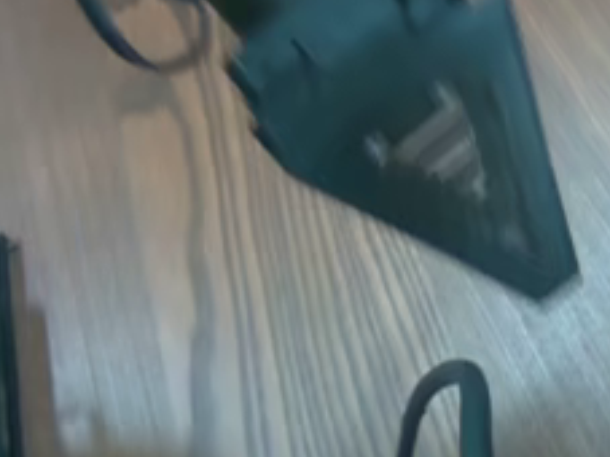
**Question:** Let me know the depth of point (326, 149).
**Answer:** Approximately 21 centimetres.

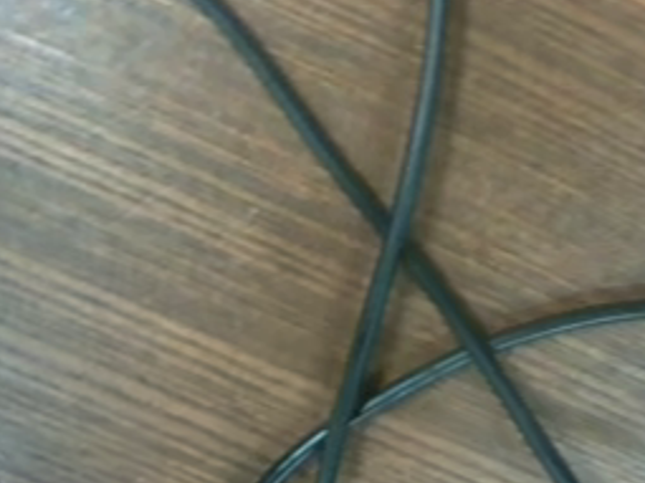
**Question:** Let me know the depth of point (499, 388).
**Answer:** Approximately 14 centimetres.

